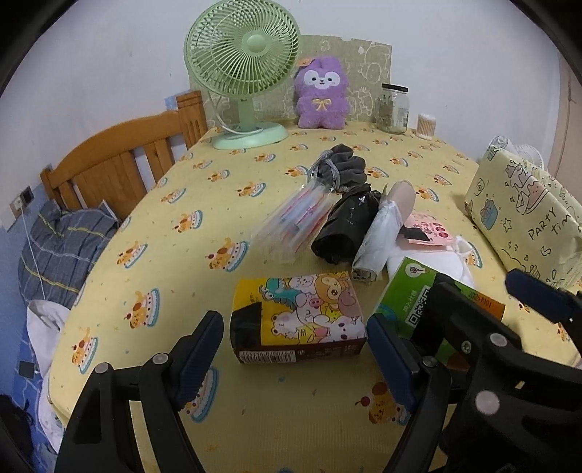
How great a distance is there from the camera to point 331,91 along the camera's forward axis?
437 mm

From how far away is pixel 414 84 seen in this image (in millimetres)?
468

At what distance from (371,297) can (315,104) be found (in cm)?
49.8

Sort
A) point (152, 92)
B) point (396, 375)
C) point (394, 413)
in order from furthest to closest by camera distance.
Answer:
point (152, 92) → point (394, 413) → point (396, 375)

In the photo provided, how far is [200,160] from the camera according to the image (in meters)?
0.374

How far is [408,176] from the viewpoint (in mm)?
296

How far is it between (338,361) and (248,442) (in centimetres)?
7.2

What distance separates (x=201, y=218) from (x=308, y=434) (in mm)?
225

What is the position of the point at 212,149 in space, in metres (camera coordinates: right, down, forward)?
(-0.172, -0.223, 0.419)

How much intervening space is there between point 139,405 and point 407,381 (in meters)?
0.153

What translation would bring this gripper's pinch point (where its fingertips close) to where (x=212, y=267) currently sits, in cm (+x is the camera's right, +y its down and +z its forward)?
(-6.7, -2.3, 4.8)

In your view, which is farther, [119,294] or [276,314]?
[119,294]

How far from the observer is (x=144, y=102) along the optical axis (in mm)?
465

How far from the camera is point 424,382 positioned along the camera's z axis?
0.197 feet

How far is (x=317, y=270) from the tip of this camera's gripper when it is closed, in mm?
51

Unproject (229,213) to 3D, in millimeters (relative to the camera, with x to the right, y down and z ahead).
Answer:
(-70, -45, 235)

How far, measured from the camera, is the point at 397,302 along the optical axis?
0.109 metres

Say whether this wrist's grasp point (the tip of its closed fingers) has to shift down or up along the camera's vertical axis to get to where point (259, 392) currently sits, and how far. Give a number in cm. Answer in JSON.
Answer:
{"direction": "down", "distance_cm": 4.4}

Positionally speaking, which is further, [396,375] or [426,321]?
[426,321]

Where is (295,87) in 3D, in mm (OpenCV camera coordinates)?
(4, -439, 473)

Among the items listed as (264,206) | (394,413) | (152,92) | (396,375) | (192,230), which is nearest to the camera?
(396,375)

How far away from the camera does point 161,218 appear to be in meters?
0.239

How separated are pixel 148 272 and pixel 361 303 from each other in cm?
18.5

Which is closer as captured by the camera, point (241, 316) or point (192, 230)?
point (241, 316)

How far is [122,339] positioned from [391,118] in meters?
0.668

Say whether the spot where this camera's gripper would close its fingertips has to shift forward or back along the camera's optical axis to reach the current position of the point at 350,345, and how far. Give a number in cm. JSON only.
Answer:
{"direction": "back", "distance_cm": 2.1}

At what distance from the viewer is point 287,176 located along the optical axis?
293 millimetres
